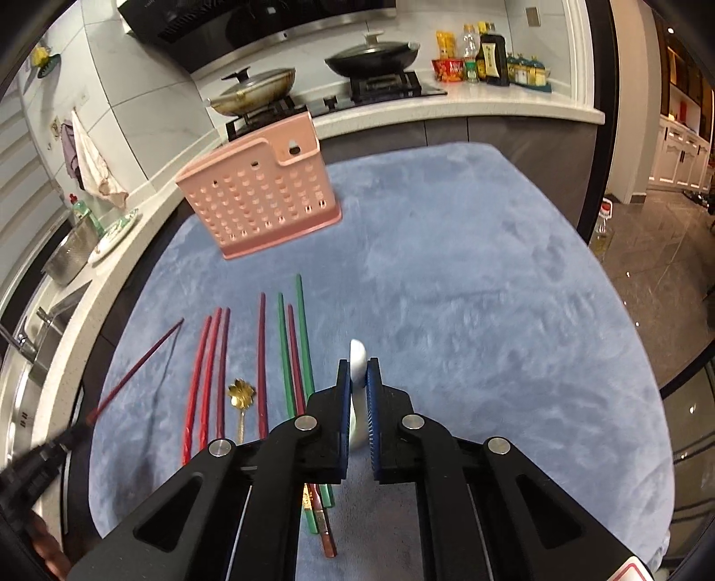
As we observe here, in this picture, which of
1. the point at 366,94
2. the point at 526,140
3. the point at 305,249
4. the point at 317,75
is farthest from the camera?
the point at 317,75

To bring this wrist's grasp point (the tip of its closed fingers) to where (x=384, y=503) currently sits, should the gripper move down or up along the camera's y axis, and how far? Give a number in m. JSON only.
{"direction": "down", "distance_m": 0.103}

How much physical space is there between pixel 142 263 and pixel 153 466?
45.6 cm

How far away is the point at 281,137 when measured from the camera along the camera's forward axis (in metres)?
0.305

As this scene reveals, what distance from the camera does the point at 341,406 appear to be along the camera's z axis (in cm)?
8.1

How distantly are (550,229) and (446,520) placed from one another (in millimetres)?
340

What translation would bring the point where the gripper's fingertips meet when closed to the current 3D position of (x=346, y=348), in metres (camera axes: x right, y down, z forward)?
(-0.012, 0.006, 0.110)

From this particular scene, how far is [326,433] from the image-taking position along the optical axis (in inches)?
2.80

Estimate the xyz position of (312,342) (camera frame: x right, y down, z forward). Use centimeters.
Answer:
(-4.3, 3.8, 25.3)

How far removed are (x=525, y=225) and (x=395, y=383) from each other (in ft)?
0.797

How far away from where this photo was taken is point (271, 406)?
220 millimetres

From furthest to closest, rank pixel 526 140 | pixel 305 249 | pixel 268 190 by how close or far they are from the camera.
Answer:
pixel 526 140 → pixel 305 249 → pixel 268 190

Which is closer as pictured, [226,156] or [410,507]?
[410,507]

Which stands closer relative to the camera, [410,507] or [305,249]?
[410,507]

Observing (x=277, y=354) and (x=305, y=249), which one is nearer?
(x=277, y=354)

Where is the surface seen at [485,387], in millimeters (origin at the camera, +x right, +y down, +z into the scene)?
(95, 66, 188)

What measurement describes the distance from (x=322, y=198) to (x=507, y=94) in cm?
74.8

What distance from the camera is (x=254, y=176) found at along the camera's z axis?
284mm

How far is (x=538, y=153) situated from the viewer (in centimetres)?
62.4

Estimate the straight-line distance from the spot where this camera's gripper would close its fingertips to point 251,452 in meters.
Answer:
0.074

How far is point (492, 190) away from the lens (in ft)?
1.109

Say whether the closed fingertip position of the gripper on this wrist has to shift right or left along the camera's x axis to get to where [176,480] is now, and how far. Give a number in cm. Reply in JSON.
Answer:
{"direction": "left", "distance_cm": 4.3}

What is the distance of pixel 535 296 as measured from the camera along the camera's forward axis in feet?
0.731

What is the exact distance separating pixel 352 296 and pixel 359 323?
0.111 feet

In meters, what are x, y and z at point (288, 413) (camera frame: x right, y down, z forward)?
(-0.057, 0.092, 0.207)

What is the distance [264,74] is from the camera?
651 millimetres

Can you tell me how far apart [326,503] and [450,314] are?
18.5cm
